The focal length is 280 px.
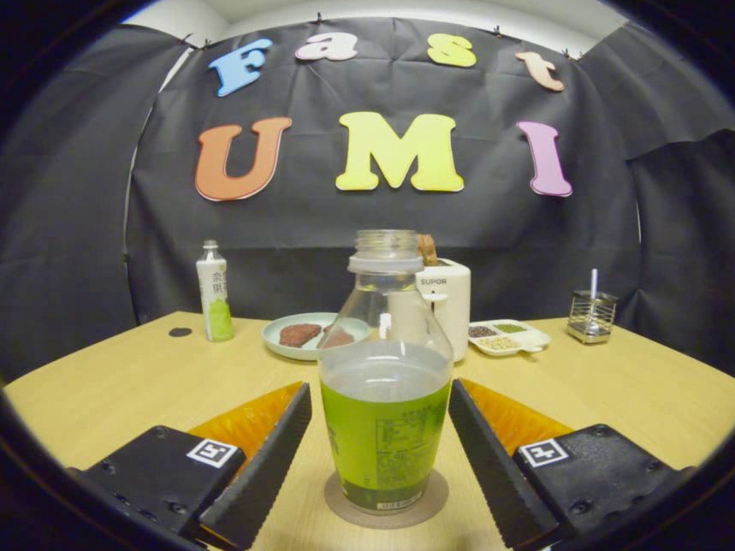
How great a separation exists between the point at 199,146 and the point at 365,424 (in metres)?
0.966

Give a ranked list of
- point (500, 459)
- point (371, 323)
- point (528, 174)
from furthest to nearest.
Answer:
point (528, 174)
point (371, 323)
point (500, 459)

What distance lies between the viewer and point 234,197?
0.691 metres

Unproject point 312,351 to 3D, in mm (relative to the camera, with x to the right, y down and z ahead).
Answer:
(-85, 133, 405)

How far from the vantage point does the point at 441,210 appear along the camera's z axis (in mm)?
701

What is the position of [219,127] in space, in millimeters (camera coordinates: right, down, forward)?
(-495, -550, 674)

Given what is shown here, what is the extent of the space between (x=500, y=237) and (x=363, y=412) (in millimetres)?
724

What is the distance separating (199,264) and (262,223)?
0.956ft

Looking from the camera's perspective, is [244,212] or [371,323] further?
[244,212]

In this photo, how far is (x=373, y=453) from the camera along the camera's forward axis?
107 mm

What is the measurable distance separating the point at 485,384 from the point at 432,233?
1.584 feet

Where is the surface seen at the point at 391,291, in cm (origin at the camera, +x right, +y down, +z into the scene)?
(1.1, 0.8, 12.2)

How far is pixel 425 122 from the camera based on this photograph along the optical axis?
0.688 m

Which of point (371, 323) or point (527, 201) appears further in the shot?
point (527, 201)

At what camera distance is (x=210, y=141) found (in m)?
0.674

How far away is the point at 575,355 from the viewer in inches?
14.55

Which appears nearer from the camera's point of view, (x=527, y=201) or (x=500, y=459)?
(x=500, y=459)

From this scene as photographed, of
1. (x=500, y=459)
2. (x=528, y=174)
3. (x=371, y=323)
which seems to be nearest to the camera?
(x=500, y=459)

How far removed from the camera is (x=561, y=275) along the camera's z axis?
0.697 metres

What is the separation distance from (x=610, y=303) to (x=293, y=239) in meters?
0.767

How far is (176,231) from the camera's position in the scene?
67.9 cm

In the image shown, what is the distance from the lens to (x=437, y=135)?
68.9 cm

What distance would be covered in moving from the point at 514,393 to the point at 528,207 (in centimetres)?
63.2
